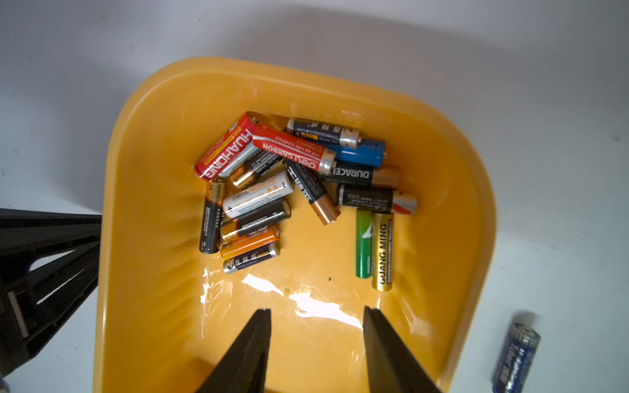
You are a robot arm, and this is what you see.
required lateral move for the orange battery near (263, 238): left
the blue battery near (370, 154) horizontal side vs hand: right
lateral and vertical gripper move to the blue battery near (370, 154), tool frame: 3 centimetres right / 5 centimetres up
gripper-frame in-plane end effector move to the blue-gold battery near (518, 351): 13 centimetres right / 6 centimetres down
